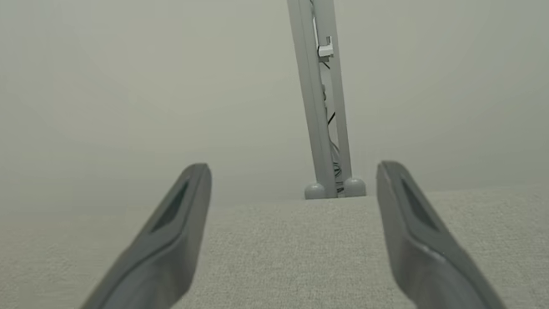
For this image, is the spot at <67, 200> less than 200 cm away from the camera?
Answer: yes
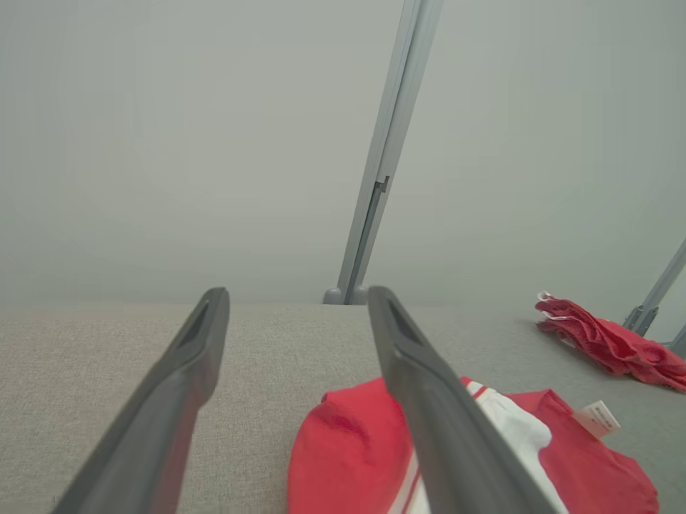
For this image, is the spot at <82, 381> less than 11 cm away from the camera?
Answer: no
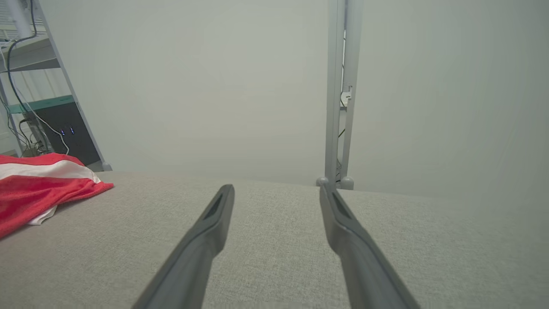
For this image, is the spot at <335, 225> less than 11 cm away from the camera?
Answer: yes
